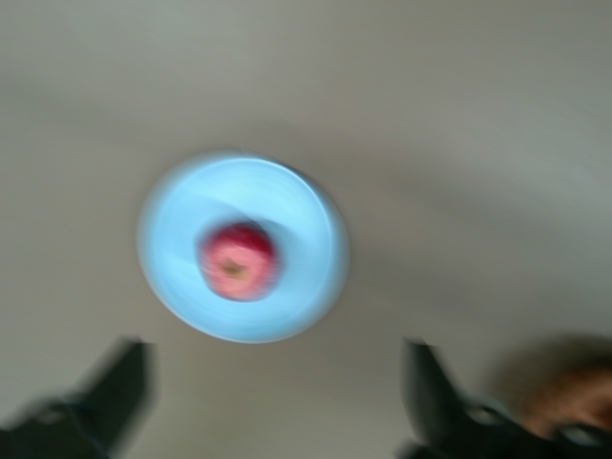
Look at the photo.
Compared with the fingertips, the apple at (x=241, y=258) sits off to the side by 0.047 m left.
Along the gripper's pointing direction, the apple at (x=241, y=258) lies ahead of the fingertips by 0.218 m.
